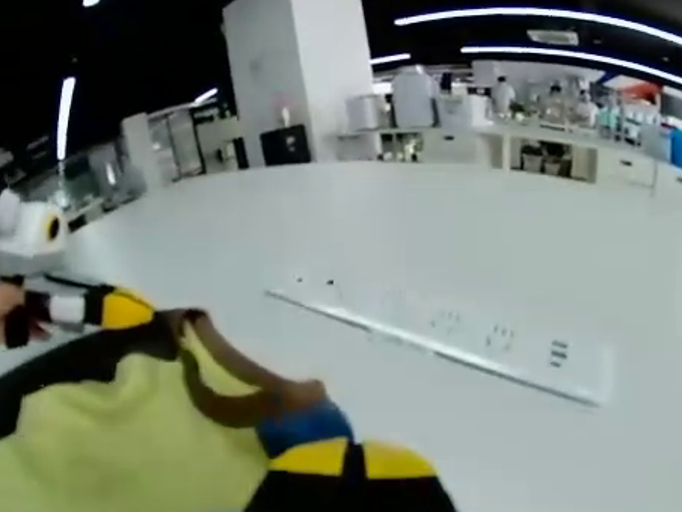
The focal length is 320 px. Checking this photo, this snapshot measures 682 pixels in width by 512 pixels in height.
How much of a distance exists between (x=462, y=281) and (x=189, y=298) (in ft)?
0.93

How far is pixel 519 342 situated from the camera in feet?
0.63

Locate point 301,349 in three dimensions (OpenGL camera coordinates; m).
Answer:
(-0.029, -0.068, -0.224)

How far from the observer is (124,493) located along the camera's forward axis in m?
0.11

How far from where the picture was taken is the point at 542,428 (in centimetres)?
12.8

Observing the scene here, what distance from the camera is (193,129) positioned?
17.829 ft

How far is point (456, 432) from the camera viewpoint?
0.464ft

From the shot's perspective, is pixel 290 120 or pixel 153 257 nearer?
pixel 153 257

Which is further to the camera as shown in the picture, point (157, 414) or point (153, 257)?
point (153, 257)

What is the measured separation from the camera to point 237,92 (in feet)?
9.65

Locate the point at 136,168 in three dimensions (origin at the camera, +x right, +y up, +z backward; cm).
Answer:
(-374.5, 171.7, -484.3)

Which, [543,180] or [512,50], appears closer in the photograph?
[543,180]

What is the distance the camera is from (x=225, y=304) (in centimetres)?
30.0

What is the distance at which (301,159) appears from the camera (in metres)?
2.62

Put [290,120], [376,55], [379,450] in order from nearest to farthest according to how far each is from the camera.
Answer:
[379,450], [290,120], [376,55]

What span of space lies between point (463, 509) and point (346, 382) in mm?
107

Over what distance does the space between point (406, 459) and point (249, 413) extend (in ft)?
0.33

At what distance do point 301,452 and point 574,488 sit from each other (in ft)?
0.44

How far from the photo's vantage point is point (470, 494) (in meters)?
0.11

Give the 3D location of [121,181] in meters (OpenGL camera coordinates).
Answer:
(-4.032, 1.482, -4.758)

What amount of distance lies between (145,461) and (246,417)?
75 millimetres

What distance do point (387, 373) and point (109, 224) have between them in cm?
123.4

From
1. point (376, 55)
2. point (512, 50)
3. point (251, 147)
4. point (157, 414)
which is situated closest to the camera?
point (157, 414)
